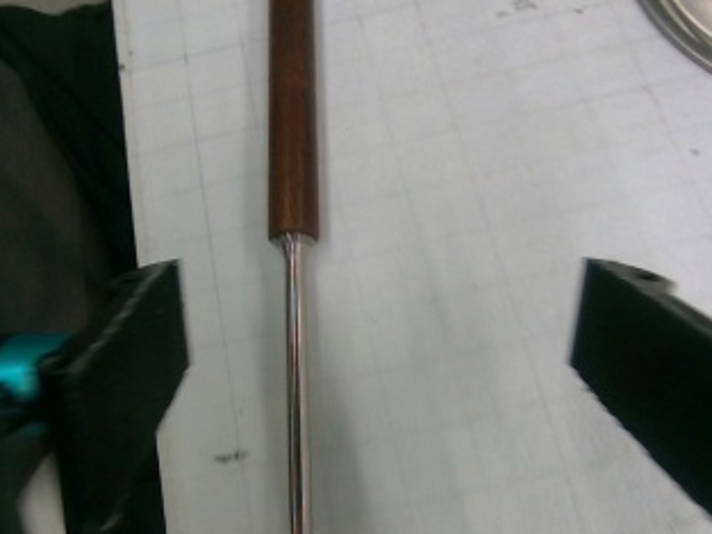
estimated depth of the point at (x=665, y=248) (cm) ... 16.7
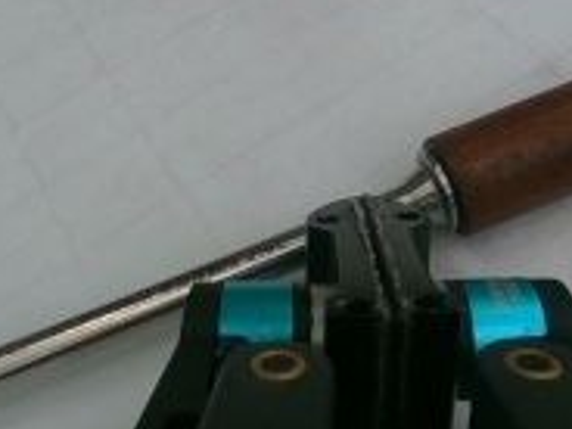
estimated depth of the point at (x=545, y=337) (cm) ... 7.2
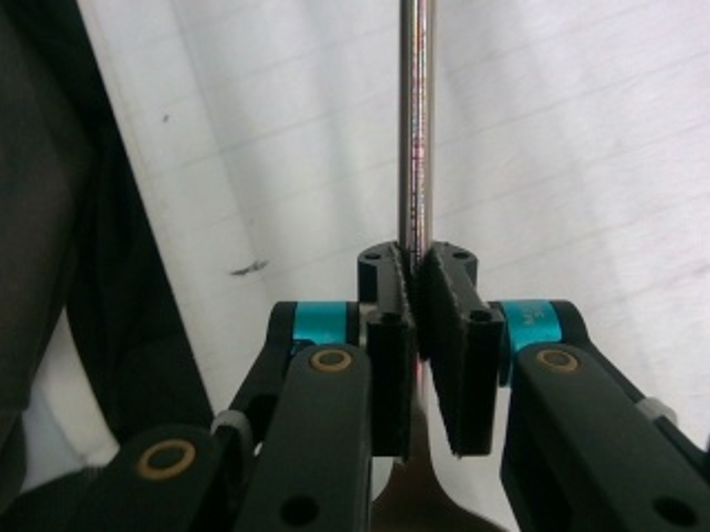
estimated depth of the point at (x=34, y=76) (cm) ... 21.2
